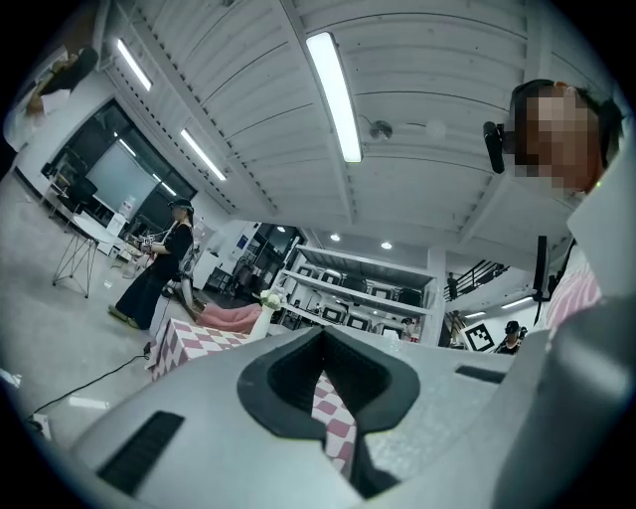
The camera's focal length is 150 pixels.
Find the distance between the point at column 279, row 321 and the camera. The point at column 279, row 321 is at a depth of 235.1 cm.
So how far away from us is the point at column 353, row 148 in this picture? The camera sees the point at column 353, row 148 at a depth of 132.4 cm.
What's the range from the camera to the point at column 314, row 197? In camera coordinates, the point at column 314, row 197 has a depth of 282.3 cm.
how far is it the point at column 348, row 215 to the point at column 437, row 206 The distance of the point at column 348, row 215 from the point at column 437, row 206 is about 146.7 cm.
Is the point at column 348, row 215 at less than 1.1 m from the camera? No
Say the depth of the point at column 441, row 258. Along the camera's viewing axis, the point at column 441, row 258 is 200.1 cm out.
